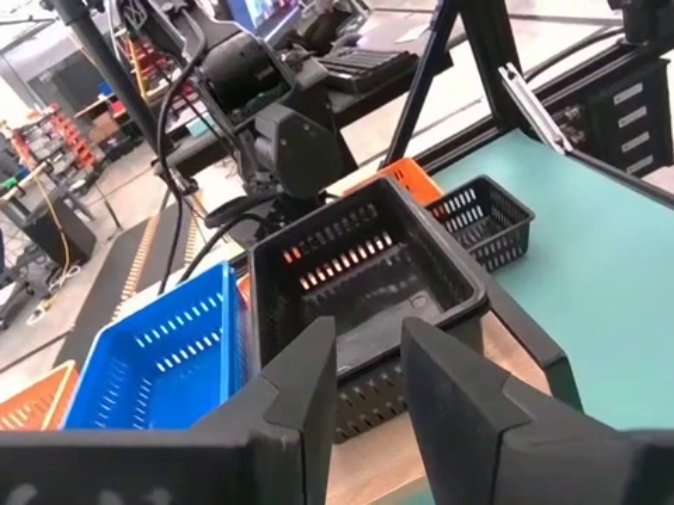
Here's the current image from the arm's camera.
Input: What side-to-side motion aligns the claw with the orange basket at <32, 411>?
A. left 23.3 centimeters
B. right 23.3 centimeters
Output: A. left 23.3 centimeters
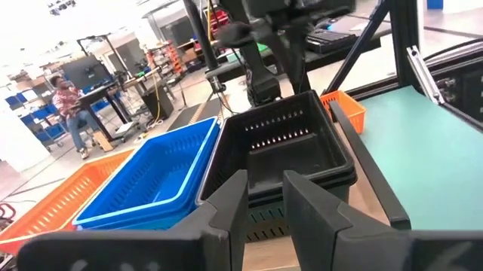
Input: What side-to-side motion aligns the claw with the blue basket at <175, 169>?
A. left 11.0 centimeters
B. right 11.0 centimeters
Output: A. left 11.0 centimeters
